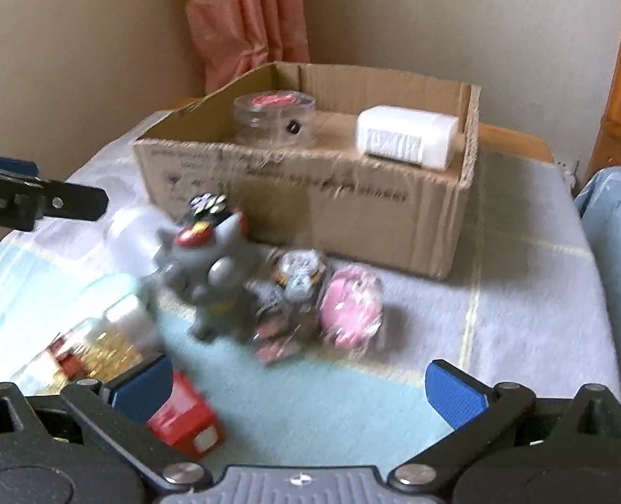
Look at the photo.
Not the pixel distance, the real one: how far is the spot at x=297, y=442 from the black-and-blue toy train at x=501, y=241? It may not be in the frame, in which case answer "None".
None

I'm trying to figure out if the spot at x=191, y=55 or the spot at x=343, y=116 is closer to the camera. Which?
From the camera's viewpoint, the closer of the spot at x=191, y=55 and the spot at x=343, y=116 is the spot at x=343, y=116.

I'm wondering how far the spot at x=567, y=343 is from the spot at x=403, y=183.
The vector from the spot at x=403, y=183 to the spot at x=567, y=343 has a length of 6 inches.

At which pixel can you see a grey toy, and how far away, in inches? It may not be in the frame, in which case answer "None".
x=214, y=287, 8 inches

